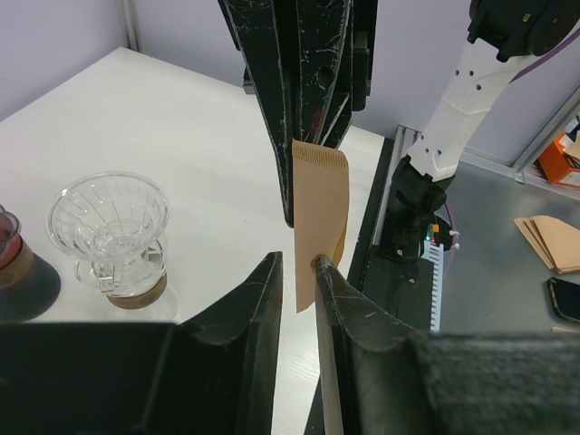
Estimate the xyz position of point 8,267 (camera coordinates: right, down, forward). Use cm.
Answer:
(-31.8, 5.5, 38.9)

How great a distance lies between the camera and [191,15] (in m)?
0.837

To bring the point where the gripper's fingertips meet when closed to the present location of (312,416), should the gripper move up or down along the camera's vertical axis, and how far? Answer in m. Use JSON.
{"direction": "down", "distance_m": 0.230}

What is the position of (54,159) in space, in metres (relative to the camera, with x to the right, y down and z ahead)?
(-0.431, -0.105, 0.630)

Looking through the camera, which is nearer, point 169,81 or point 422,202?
point 422,202

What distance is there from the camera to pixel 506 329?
0.560 meters

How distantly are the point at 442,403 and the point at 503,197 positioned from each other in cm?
86.6

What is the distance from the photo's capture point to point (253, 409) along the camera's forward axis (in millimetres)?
67

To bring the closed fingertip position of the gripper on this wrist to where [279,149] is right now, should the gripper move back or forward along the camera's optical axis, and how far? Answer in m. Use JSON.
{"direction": "forward", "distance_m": 0.028}

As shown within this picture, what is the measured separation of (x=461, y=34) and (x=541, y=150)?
327 millimetres

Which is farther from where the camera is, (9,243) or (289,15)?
(9,243)

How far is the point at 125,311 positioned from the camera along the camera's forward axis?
0.481m

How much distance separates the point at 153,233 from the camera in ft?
1.104

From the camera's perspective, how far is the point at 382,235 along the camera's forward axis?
25.07 inches

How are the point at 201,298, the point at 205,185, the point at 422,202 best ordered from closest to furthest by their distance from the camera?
the point at 201,298 → the point at 422,202 → the point at 205,185

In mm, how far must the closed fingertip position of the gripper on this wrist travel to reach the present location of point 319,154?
49

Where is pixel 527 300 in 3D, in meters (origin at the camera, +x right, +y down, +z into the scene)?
(0.401, 0.142, 0.603)

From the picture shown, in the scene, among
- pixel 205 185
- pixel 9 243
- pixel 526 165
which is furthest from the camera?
pixel 526 165

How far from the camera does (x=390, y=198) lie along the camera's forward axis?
0.680 m

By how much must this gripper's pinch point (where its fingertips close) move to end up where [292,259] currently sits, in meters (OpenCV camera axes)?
(-0.005, 0.049, 0.435)

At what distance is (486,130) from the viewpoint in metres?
0.810

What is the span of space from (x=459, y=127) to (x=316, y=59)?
0.387 m

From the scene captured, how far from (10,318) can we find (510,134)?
0.973m

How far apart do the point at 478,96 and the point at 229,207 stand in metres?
0.416

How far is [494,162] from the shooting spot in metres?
0.838

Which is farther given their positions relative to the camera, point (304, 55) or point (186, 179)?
point (186, 179)

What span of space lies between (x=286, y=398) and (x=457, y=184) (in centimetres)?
57.4
